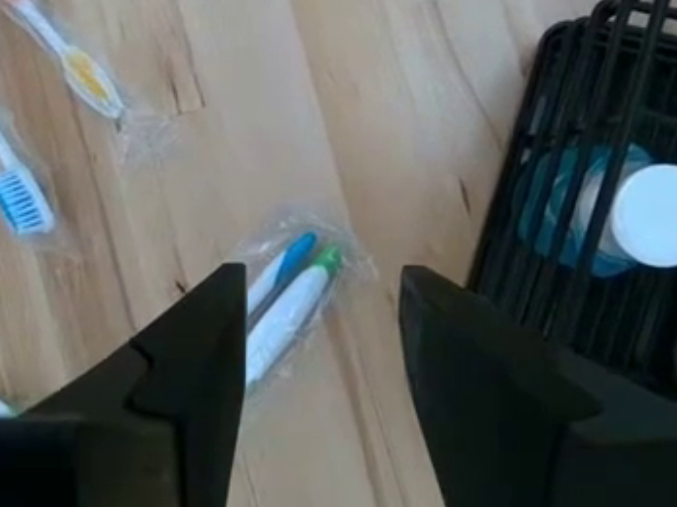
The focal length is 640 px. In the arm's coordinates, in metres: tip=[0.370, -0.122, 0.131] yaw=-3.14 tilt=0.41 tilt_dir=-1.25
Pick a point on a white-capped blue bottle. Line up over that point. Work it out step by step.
White-capped blue bottle: pixel (660, 231)
Spot straight below the gripper: (341, 239)
Offset right in the image ≈ 0.071 m
Offset up in the image ≈ 0.008 m
Image right, in the arm's axes = (cos(yaw), sin(yaw)) = (cos(-3.14), sin(-3.14)) = (-1.000, -0.002)
Image up, in the arm's axes = (-sin(yaw), cos(yaw)) = (0.002, -1.000)
Move = offset right * image right + offset up * image up = 0.071 * (-1.000, -0.002) + 0.008 * (0.002, -1.000) = (-0.071, -0.008) m
New position = tip + move = (0.370, -0.122) + (-0.071, -0.008) = (0.299, -0.130) m
Length of the move = sqrt((-0.071)^2 + (-0.008)^2) = 0.071 m
Lined up to begin with (within 0.02 m)? 0.071 >= 0.02, so no
